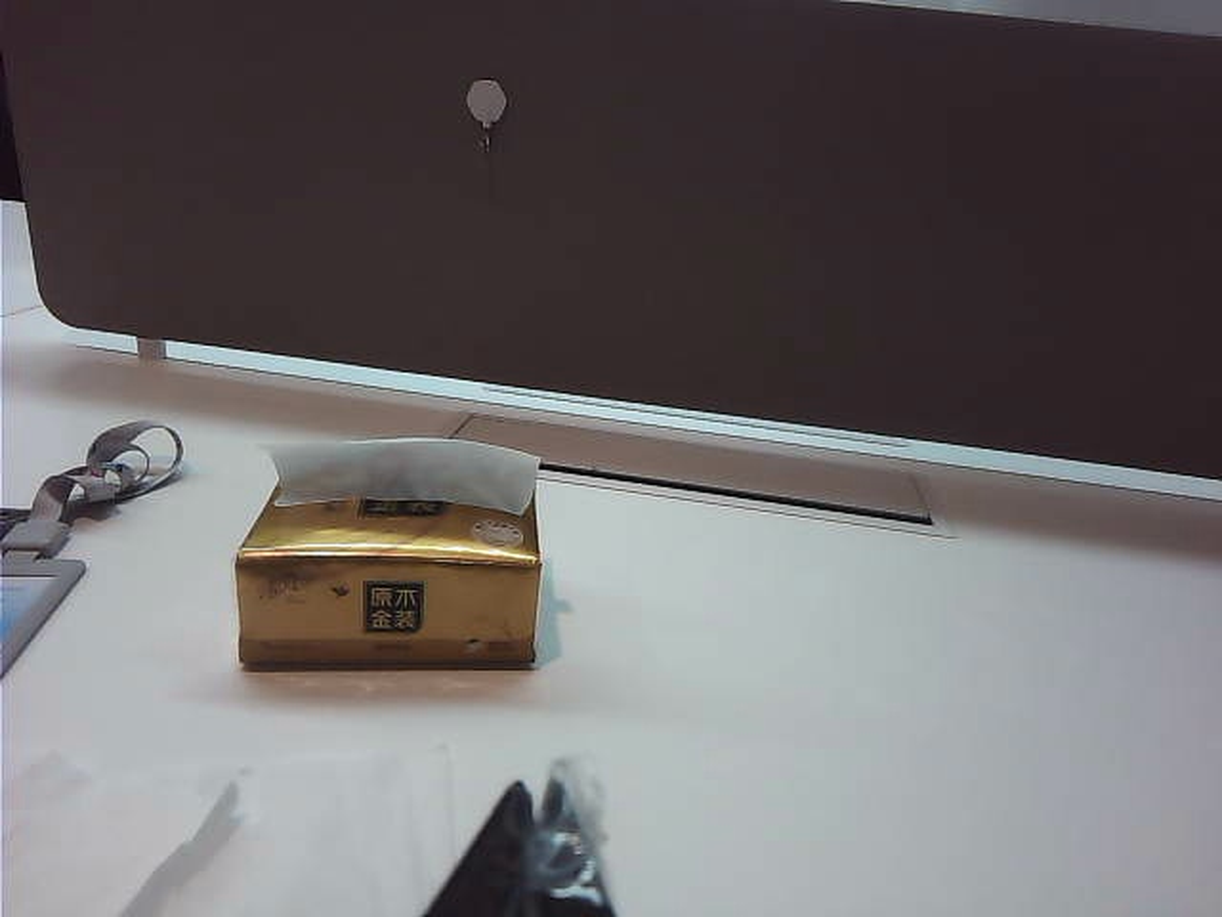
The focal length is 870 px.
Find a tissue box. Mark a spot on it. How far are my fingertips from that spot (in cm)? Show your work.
Where the fingertips would meet: at (540, 794), depth ≈ 9.6 cm
Tissue box: at (396, 583), depth ≈ 39.6 cm
Ahead = object depth - fingertip depth = 39.6 - 9.6 = 30.0 cm
Right of the fingertips ≈ -9.4 cm
Down from the fingertips ≈ 2.1 cm
Straight-line distance = √(ahead² + right² + down²) = √(30.0² + (-9.4)² + 2.1²) = 31.5 cm
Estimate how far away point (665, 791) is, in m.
0.352
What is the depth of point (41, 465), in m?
0.573
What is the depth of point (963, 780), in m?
0.377
